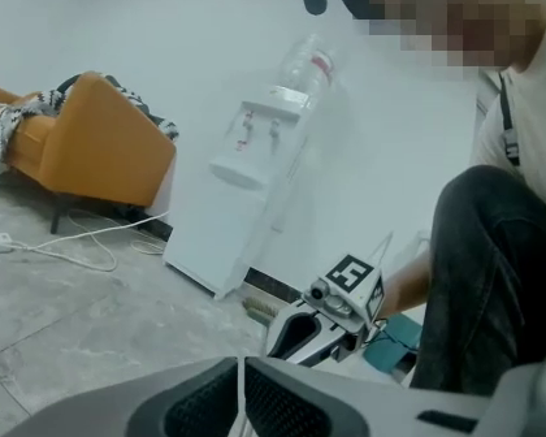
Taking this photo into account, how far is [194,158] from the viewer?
42.00 inches

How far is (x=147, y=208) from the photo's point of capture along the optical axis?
3.362 feet

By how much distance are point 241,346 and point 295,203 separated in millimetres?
807

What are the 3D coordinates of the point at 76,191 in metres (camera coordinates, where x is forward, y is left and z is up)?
(0.480, 0.657, 0.127)

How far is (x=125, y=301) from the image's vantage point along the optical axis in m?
0.37

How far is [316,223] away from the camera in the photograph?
3.653 feet

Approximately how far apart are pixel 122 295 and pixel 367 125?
1456 millimetres

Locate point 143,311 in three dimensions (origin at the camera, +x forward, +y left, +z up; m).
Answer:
(0.377, 0.314, -0.221)

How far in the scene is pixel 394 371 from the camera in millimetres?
809

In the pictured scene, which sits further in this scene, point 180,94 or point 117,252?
point 180,94

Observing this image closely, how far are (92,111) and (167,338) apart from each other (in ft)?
2.33

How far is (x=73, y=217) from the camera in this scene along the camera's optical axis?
0.62 metres

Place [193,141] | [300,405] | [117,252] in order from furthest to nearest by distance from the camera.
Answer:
[193,141] > [117,252] > [300,405]

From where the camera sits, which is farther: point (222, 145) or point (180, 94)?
point (180, 94)

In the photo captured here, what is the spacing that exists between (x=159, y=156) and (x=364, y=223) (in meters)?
1.19

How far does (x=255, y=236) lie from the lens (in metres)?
0.74

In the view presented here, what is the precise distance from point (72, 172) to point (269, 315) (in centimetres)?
87.7

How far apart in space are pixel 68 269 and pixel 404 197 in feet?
5.27

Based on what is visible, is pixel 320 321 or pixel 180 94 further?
pixel 180 94

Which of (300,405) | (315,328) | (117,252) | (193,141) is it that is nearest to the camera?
(300,405)

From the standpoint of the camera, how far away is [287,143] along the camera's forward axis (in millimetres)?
721

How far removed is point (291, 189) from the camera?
3.638ft

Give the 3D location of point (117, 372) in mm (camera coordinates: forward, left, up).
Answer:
(189, 243, -239)
